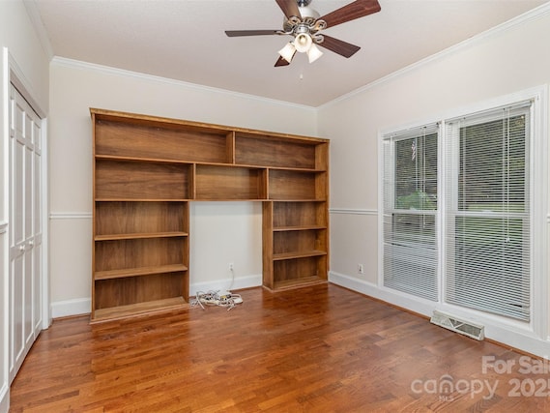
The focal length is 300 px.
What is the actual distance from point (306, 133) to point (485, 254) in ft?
9.58

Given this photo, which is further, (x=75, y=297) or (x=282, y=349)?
(x=75, y=297)

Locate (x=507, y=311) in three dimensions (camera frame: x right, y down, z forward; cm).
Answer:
(200, 90, 259)

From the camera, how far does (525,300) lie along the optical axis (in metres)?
2.49

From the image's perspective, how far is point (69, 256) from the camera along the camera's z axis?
125 inches

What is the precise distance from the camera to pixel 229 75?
356 centimetres

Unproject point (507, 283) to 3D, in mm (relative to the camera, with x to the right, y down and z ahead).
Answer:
(2000, 664, 2591)

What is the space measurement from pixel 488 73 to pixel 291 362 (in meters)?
3.00

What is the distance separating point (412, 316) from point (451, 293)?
0.47m

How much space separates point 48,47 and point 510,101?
4.19 meters

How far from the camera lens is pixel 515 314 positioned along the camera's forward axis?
99.8 inches

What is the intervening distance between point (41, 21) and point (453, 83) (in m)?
3.73

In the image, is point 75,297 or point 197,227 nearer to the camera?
point 75,297

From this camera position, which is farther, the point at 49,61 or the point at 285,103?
the point at 285,103

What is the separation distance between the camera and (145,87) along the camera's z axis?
11.6 ft

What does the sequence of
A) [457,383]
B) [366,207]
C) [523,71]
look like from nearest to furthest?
[457,383]
[523,71]
[366,207]

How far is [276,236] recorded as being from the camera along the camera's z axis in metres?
4.35

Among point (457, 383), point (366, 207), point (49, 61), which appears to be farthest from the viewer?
point (366, 207)

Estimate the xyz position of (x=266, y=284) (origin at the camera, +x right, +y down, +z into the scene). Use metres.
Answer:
(-0.12, 1.09, 4.18)

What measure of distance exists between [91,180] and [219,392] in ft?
8.41

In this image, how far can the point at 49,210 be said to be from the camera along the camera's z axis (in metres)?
3.03

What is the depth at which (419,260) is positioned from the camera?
10.9 ft

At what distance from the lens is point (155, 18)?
2429 mm
